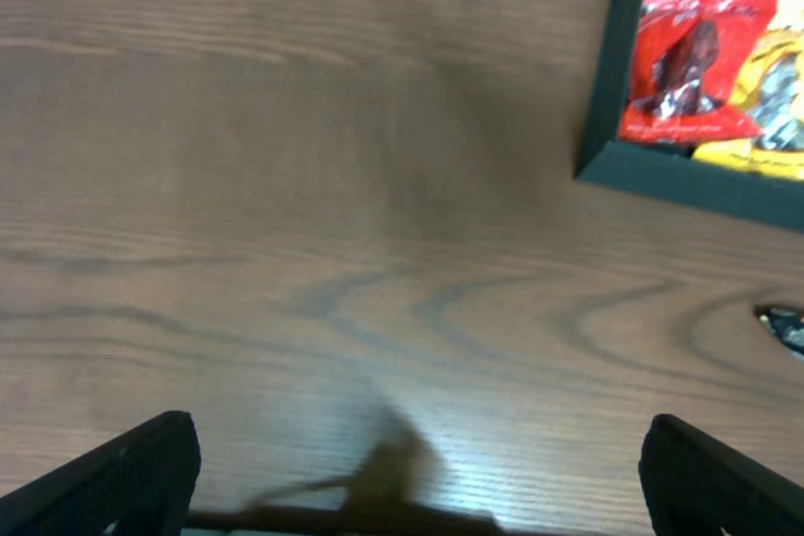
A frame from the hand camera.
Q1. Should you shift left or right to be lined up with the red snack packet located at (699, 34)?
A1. The answer is right.

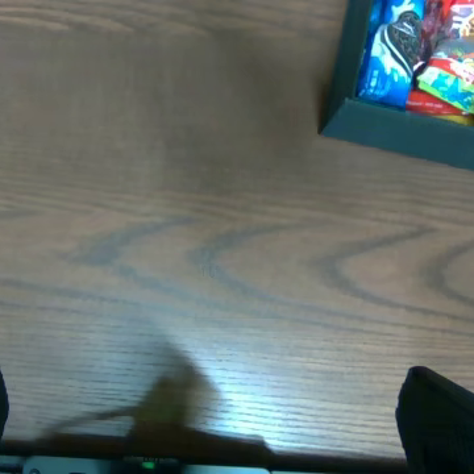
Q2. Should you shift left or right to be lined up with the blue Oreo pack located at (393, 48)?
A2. The answer is right.

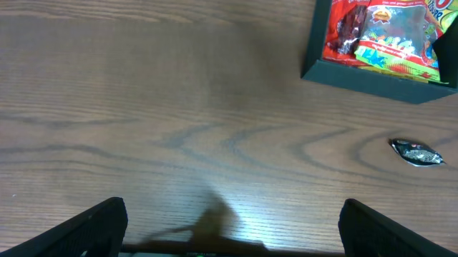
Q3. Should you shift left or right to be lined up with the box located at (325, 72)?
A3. The answer is right.

